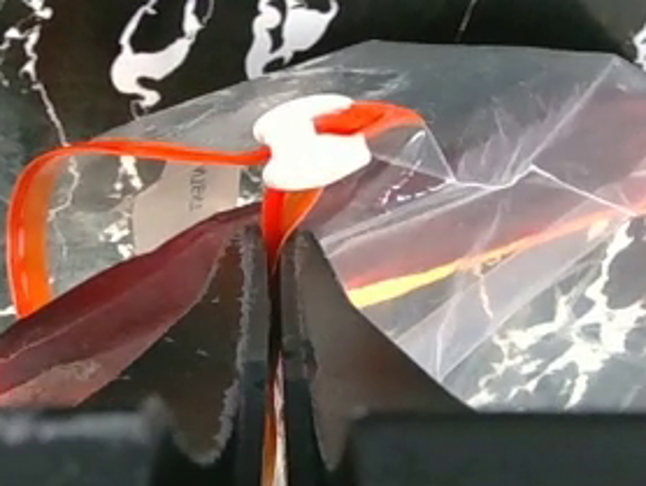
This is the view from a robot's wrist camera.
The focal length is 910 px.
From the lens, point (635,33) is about 0.290 m away.
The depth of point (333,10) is 0.265 m.
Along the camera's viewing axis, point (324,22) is 0.267 m out.
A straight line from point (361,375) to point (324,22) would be 0.194 m long.
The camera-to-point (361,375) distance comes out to 0.089 m.
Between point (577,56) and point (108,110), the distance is 0.150 m.
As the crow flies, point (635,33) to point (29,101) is 0.191 m.
